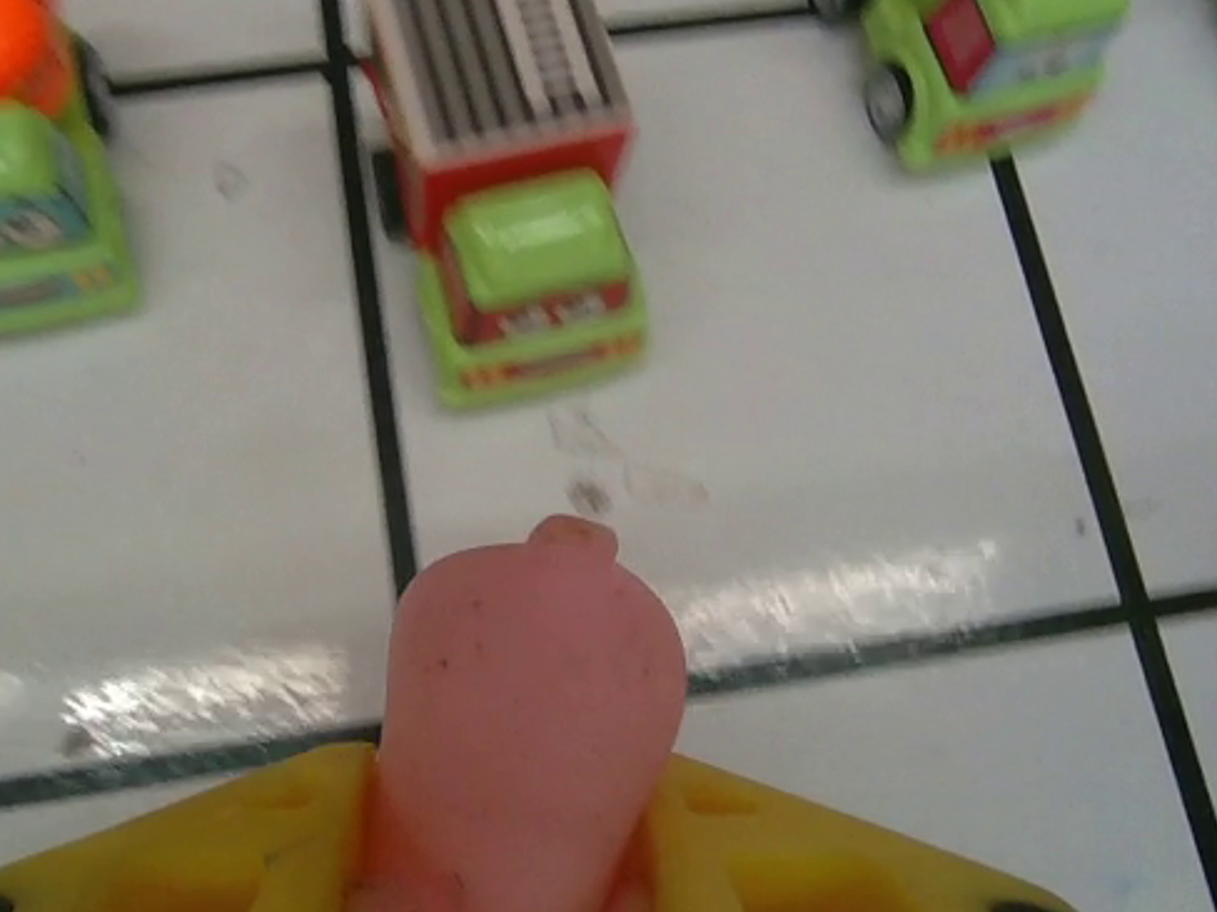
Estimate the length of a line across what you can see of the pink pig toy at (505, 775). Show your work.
True size: about 2.2 cm
Edges: (379, 758), (653, 795)
Size in the image = sqrt((653 - 379)^2 + (795 - 758)^2) = 276 px
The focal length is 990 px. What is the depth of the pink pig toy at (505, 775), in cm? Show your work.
Depth = focal length * true size / size in the image = 990 * 2.2 / 276 = 7.9 cm
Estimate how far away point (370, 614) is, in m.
0.133
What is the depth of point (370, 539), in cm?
13.6
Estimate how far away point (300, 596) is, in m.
0.134
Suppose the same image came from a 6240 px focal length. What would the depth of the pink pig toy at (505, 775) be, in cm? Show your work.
Depth = focal length * true size / size in the image = 6240 * 2.2 / 276 = 49.7 cm
